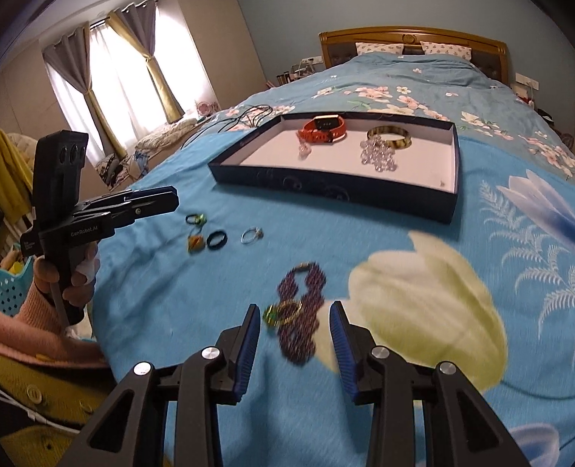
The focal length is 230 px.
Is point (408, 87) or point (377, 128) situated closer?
point (377, 128)

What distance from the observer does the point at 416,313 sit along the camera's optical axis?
4.75 inches

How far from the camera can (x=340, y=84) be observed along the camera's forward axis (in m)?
0.832

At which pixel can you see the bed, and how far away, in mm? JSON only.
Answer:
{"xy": [430, 312], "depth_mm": 117}

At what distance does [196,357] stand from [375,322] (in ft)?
0.341

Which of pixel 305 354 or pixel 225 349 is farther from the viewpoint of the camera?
pixel 305 354

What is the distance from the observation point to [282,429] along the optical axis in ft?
0.306

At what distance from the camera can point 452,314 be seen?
11.0 cm

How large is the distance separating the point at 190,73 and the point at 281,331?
9.498 ft

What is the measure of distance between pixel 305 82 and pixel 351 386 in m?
1.568

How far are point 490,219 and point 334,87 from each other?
3.026 ft

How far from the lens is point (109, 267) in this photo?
10.10 inches

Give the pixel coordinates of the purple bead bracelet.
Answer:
[303, 314]

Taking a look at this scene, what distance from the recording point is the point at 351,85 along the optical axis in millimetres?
769

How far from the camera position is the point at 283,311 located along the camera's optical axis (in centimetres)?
15.0

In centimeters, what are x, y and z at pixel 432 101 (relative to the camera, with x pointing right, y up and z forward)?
(53.7, 51.5, 64.4)

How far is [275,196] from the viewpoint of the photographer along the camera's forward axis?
252 millimetres

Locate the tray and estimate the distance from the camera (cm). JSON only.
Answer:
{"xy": [329, 188], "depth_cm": 21.3}

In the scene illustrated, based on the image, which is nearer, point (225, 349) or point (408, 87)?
point (225, 349)

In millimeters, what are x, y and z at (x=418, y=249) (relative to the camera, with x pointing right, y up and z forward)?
(98, -10, 153)
